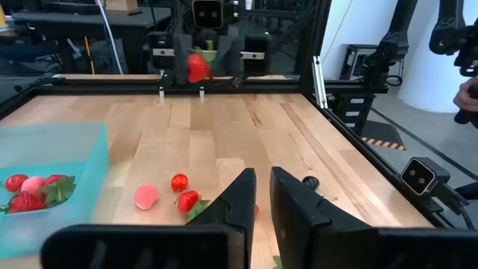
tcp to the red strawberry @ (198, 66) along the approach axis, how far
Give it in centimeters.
21.3 centimeters.
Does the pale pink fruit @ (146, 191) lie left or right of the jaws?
Easy: left.
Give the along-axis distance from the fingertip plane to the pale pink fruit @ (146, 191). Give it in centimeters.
The pale pink fruit @ (146, 191): 17.6 centimeters.
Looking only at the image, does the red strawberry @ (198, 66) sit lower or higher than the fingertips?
The red strawberry @ (198, 66) is higher in the image.
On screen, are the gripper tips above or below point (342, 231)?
The gripper tips appear above point (342, 231) in the image.
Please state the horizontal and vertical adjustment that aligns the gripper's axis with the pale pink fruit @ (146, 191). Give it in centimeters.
Shift 13.5 centimeters to the left and 12.0 centimeters down.
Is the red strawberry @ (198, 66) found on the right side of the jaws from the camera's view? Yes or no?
No
